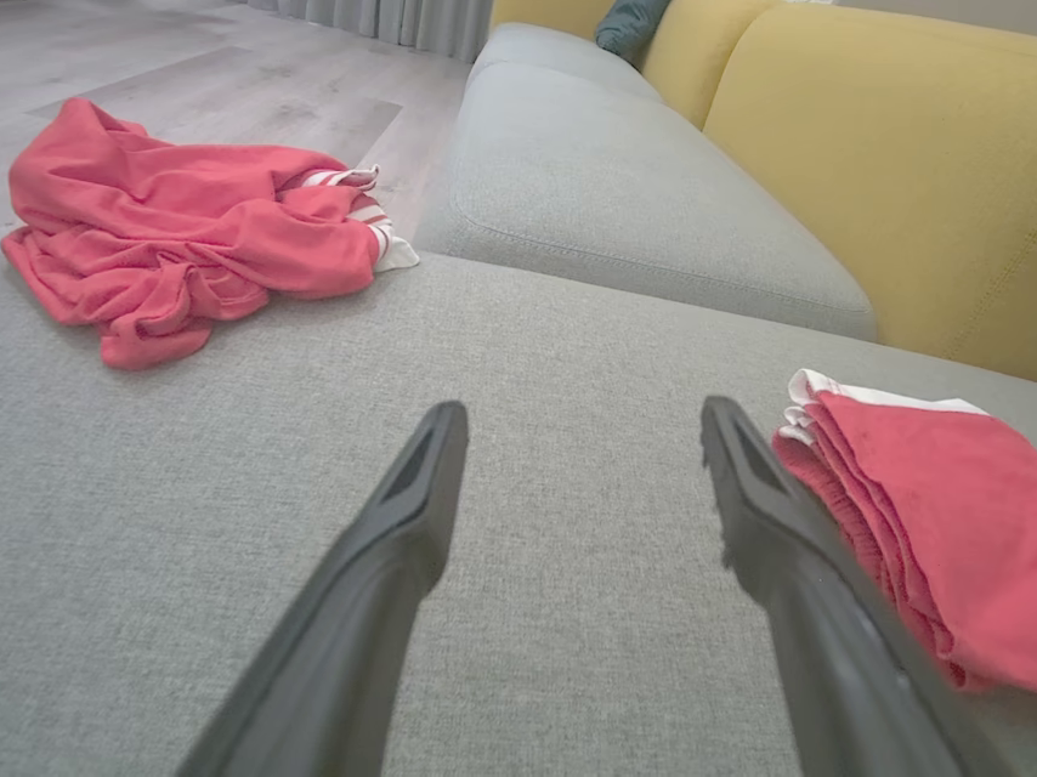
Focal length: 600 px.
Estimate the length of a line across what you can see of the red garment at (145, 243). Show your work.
Physical size ≈ 18.8 cm
Opposite edges: (17, 214), (354, 291)
Size in the image = √((354 − 17)² + (291 − 214)²) = 346 px
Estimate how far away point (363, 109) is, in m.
2.067
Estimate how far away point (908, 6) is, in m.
1.371
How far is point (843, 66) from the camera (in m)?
1.003
